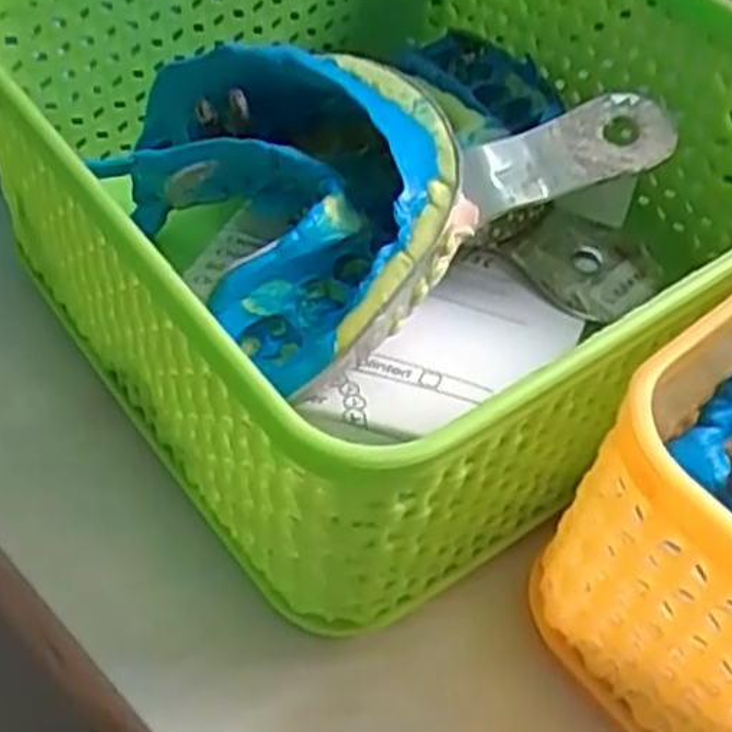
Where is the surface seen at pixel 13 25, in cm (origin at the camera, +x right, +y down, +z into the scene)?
(-6.9, -6.7, 18.5)

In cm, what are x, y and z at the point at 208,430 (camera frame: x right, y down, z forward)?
(-2.6, 1.1, 15.4)

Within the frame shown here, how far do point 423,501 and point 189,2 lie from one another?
0.429 feet

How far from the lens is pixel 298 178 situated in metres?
0.186

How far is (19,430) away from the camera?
194mm

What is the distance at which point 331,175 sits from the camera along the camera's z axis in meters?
0.179

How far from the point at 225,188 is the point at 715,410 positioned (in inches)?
3.99

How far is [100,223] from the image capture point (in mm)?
146

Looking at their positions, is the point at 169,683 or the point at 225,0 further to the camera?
the point at 225,0

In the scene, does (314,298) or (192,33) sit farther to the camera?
(192,33)

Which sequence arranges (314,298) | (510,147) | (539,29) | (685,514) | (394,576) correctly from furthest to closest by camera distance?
1. (539,29)
2. (510,147)
3. (314,298)
4. (394,576)
5. (685,514)

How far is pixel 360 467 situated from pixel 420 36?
168 millimetres

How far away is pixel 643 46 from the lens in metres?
0.210

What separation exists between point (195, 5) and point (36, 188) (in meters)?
0.063

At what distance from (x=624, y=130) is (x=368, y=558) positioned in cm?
10.5

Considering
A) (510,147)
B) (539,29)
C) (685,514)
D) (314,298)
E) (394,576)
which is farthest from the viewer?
(539,29)

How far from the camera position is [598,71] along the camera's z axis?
223 millimetres

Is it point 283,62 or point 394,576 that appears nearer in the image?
point 394,576

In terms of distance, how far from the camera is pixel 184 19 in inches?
8.29

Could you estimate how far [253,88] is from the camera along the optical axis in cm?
18.5

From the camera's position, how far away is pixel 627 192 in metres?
0.225

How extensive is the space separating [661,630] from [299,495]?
0.188 ft

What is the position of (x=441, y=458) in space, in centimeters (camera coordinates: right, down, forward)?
(1.0, 1.2, 12.4)
